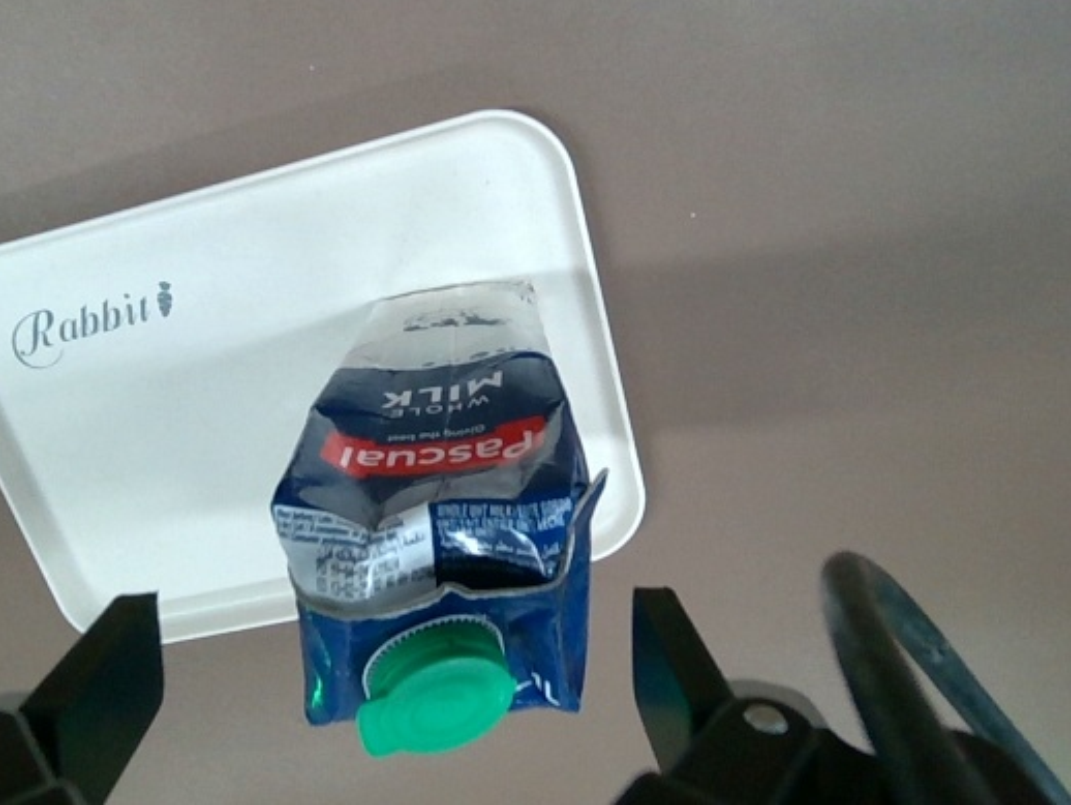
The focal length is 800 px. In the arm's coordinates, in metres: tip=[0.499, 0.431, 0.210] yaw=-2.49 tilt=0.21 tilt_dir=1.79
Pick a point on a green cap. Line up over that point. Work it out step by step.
Green cap: at (429, 698)
Where the gripper would land: (397, 603)
Gap right in the picture ≈ 0.007 m
Gap up in the picture ≈ -0.018 m
Picture right, in the arm's axes = (cos(yaw), sin(yaw)) = (cos(-2.49), sin(-2.49)) = (-0.795, -0.606)
Picture up, in the arm's axes = (-sin(yaw), cos(yaw)) = (0.606, -0.795)
Move = gap right · picture right + gap up · picture up = 0.007 · (-0.795, -0.606) + (-0.018) · (0.606, -0.795) = (-0.016, 0.010) m
Goal = tip + move = (0.499, 0.431) + (-0.016, 0.010) = (0.483, 0.441) m
Distance to move = √((-0.016)² + 0.010²) = 0.019 m
Lined up before the move (within 0.02 m)? 0.019 < 0.02, so yes
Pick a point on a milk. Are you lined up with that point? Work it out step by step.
Milk: at (433, 508)
Where the gripper would land: (397, 603)
Gap right in the picture ≈ 0.007 m
Gap up in the picture ≈ 0.021 m
Picture right, in the arm's axes = (cos(yaw), sin(yaw)) = (cos(-2.49), sin(-2.49)) = (-0.795, -0.606)
Picture up, in the arm's axes = (-sin(yaw), cos(yaw)) = (0.606, -0.795)
Move = gap right · picture right + gap up · picture up = 0.007 · (-0.795, -0.606) + 0.021 · (0.606, -0.795) = (0.007, -0.021) m
Goal = tip + move = (0.499, 0.431) + (0.007, -0.021) = (0.506, 0.410) m
Distance to move = √(0.007² + (-0.021)²) = 0.022 m
Lined up (within 0.02 m)? 0.022 ≥ 0.02, so no
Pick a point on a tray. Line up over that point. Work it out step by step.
Tray: at (197, 410)
Where the gripper would land: (397, 603)
Gap right in the picture ≈ -0.126 m
Gap up in the picture ≈ -0.051 m, ignoring height (the point only appears above the landing spot because of the viewpoint)
Picture right, in the arm's axes = (cos(yaw), sin(yaw)) = (cos(-2.49), sin(-2.49)) = (-0.795, -0.606)
Picture up, in the arm's axes = (-sin(yaw), cos(yaw)) = (0.606, -0.795)
Move = gap right · picture right + gap up · picture up = -0.126 · (-0.795, -0.606) + (-0.051) · (0.606, -0.795) = (0.069, 0.117) m
Goal = tip + move = (0.499, 0.431) + (0.069, 0.117) = (0.568, 0.548) m
Distance to move = √(0.069² + 0.117²) = 0.136 m
Lined up before the move (within 0.02 m)? 0.136 ≥ 0.02, so no
